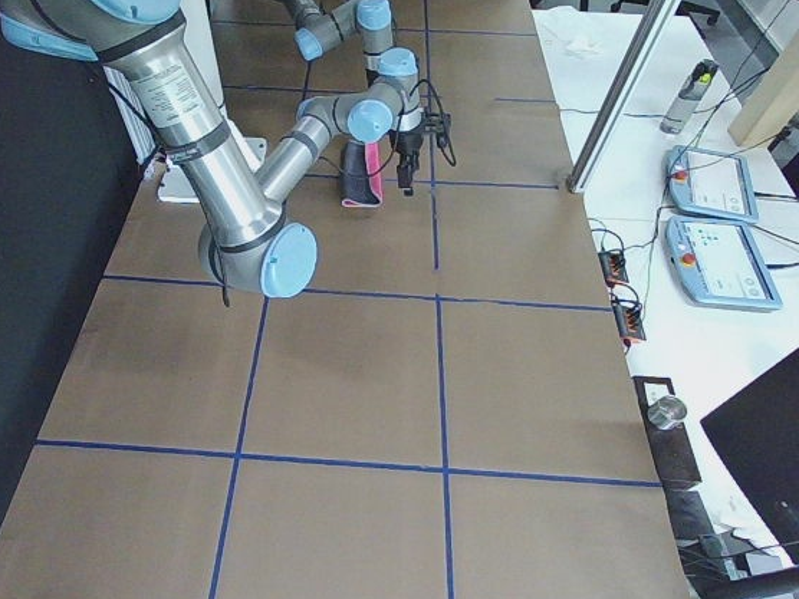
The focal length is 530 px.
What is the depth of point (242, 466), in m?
1.012
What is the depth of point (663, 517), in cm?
96.1
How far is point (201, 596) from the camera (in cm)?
88.8
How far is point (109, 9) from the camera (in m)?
0.555
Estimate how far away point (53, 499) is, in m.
0.979
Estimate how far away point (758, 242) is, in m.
1.460
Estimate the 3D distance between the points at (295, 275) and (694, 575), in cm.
92.9
